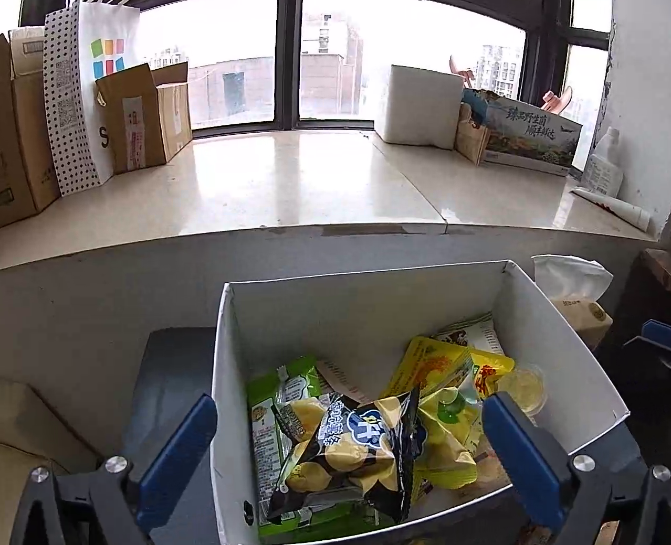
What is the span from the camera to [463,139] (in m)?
0.615

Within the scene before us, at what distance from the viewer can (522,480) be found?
2.64 inches

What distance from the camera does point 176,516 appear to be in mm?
192

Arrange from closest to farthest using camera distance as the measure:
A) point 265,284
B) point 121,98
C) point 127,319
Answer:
point 265,284 → point 127,319 → point 121,98

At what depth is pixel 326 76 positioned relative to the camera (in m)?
0.730

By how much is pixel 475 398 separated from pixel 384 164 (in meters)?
0.423

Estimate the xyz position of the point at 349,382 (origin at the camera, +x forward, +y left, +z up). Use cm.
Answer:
(29.1, -1.3, -10.4)

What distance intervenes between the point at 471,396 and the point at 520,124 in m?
0.628

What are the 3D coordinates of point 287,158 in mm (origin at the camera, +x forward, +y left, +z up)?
(535, 84, 199)

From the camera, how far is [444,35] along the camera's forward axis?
2.223ft

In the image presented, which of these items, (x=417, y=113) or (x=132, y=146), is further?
(x=417, y=113)

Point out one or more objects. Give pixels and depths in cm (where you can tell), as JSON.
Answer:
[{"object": "white box", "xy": [557, 337], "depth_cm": 24.0}, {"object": "paper bag", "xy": [90, 96]}, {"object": "window ledge", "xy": [305, 185]}, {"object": "yellow bag", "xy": [431, 363], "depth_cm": 30.0}, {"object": "black chip bag", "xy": [353, 458], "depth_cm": 15.5}, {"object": "dark grey table", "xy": [169, 374], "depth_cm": 32.1}]

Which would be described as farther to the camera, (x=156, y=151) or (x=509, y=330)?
(x=156, y=151)

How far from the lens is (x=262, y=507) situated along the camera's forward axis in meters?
0.189

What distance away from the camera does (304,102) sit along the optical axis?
76.6 cm

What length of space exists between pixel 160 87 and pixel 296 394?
59.4 cm

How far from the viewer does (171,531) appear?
7.08 inches

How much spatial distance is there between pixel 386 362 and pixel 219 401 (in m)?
0.205
